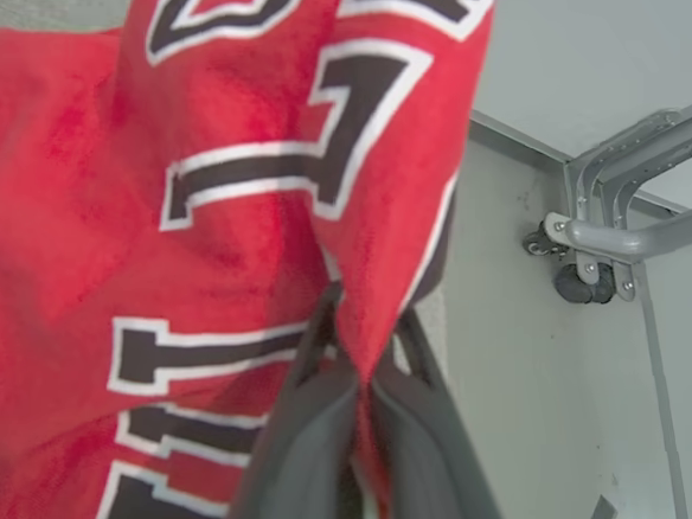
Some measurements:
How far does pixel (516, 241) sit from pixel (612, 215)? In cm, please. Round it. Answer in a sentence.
Pixel (516, 241) lies at a distance from pixel (612, 215) of about 18 centimeters.
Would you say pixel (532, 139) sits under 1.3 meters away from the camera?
Yes
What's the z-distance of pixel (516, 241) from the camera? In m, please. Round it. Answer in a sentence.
In this image, the depth of pixel (516, 241) is roughly 0.85 meters.
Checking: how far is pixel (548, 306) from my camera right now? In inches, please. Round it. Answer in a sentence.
Looking through the camera, pixel (548, 306) is about 33 inches away.
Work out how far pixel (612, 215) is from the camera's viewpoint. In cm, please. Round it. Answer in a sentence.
From where the picture was taken, pixel (612, 215) is about 90 centimeters away.
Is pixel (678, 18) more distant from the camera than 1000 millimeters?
No
